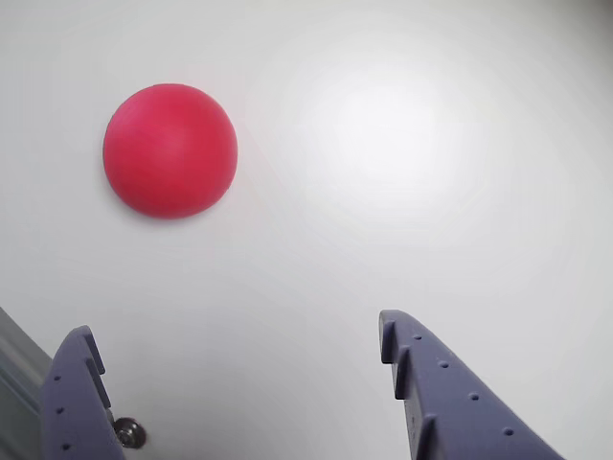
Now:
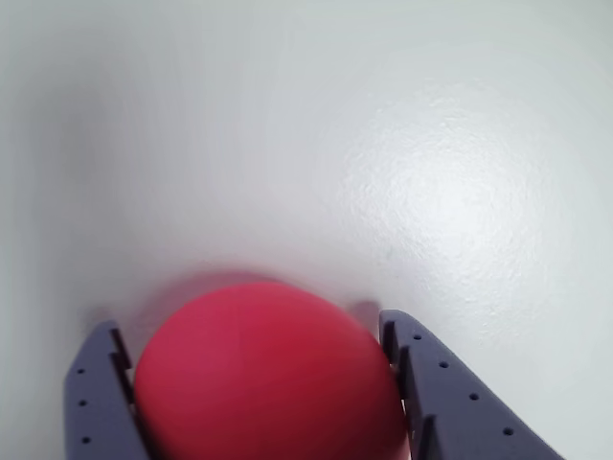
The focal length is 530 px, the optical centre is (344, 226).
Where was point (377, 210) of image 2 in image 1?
[240, 55]
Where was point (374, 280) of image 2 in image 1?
[242, 87]
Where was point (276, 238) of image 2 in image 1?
[194, 77]
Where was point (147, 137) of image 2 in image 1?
[131, 48]
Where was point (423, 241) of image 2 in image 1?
[264, 64]
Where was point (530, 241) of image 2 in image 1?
[322, 55]
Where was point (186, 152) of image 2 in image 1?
[149, 50]
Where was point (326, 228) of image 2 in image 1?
[216, 68]
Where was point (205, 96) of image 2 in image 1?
[156, 24]
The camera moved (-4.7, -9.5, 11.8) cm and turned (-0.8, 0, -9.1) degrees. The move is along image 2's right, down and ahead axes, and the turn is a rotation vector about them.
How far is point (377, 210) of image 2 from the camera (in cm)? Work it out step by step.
In image 1: (240, 55)
Lens distortion: too large to triangulate
Depth by eye ≈ 13.3 cm
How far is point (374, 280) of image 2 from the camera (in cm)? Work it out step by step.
In image 1: (242, 87)
Lens distortion: too large to triangulate
Depth by eye ≈ 13.4 cm
